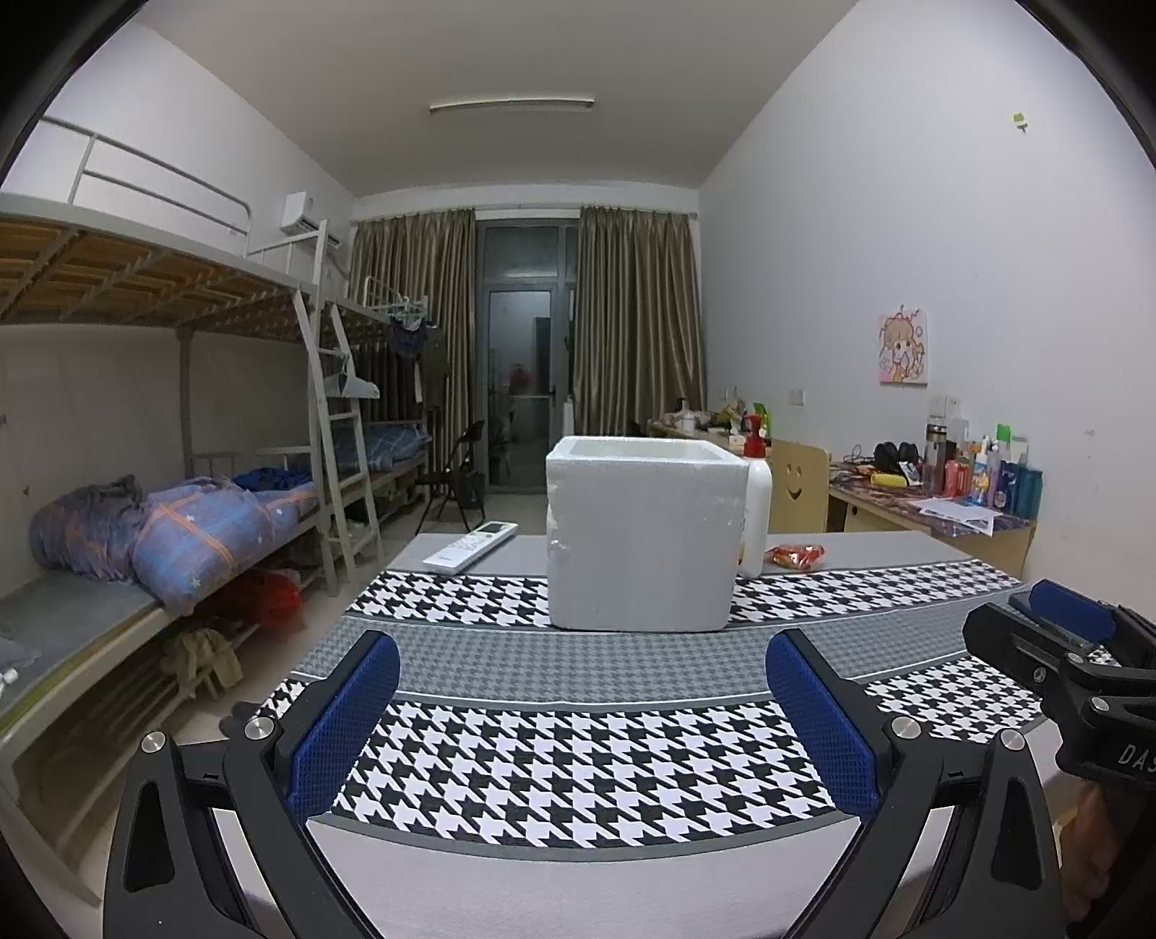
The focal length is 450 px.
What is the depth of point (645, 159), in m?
3.00
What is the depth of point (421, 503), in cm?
358.8
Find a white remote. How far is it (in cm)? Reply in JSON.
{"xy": [483, 539], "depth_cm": 58.7}
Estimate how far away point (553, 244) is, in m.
3.71
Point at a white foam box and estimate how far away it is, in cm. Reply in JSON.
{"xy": [644, 516], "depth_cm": 36.7}
